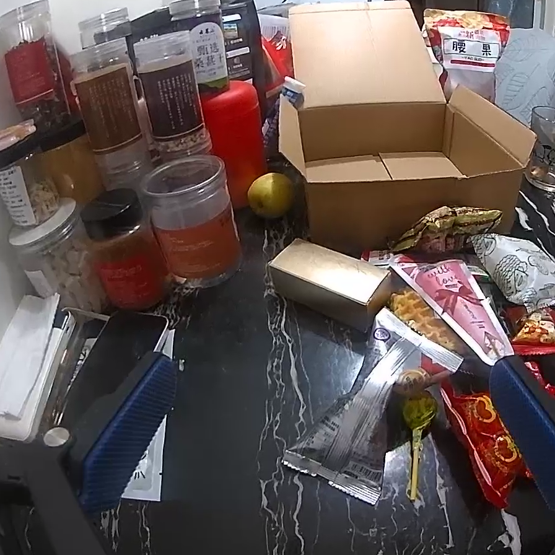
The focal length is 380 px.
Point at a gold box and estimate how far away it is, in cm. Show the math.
Location: (327, 282)
Opposite edges: (273, 259), (383, 305)
Size in pixels = √((383 - 273)² + (305 - 259)²) = 119 px
True size ≈ 10.6 cm
Distance = focal length × true size / size in pixels = 380 × 10.6 / 119 = 33.8 cm
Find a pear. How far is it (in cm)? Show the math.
Location: (270, 195)
Opposite edges: (266, 219), (274, 172)
Size in pixels = √((274 - 266)² + (219 - 172)²) = 48 px
True size ≈ 5.6 cm
Distance = focal length × true size / size in pixels = 380 × 5.6 / 48 = 44.3 cm
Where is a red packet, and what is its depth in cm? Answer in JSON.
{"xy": [486, 435], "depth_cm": 20.1}
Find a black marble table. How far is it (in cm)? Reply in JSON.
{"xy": [268, 370], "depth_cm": 29.1}
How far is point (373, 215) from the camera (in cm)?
37.5
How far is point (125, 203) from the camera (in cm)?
30.5
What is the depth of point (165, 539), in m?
0.175
